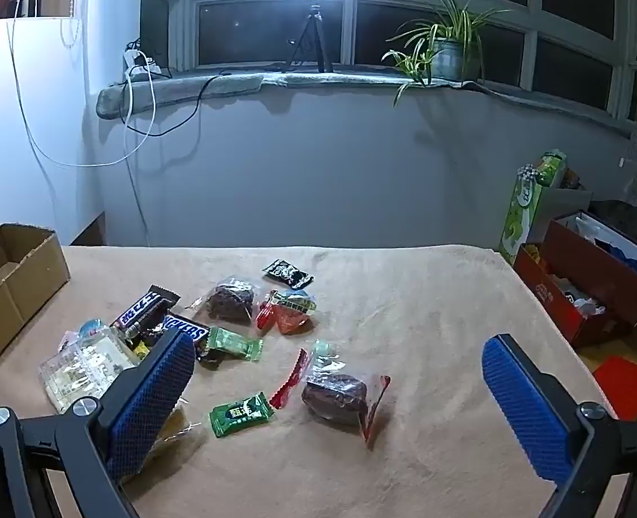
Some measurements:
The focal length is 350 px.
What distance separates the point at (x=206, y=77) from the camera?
Approximately 658 mm.
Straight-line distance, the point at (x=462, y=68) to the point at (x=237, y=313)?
Approximately 657 mm.
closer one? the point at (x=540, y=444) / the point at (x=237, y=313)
The point at (x=540, y=444).
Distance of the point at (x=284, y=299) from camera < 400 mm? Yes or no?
Yes.
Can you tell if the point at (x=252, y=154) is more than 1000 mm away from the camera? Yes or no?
No.
